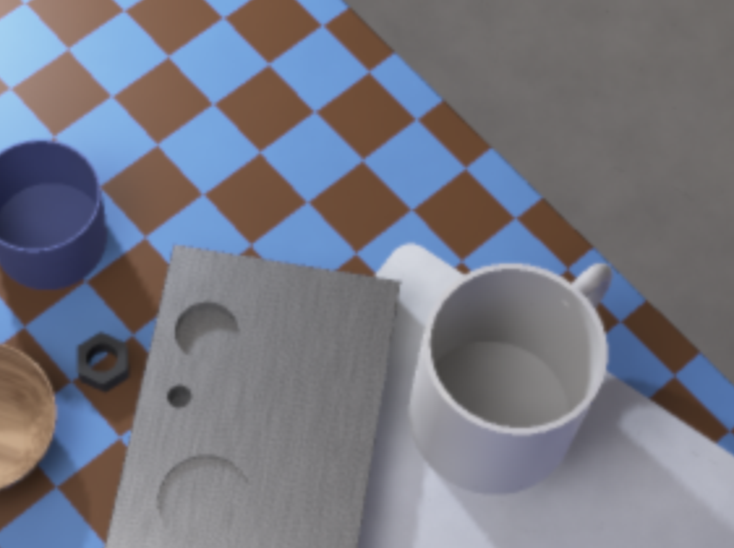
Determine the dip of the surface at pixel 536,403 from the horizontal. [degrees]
~0 degrees

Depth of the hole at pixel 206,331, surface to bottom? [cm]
~1 cm

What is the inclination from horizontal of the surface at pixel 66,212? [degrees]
~0 degrees

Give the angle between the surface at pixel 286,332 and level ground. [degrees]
~0 degrees

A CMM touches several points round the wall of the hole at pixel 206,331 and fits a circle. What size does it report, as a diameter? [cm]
~3 cm

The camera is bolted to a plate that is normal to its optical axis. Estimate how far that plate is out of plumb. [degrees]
~65 degrees

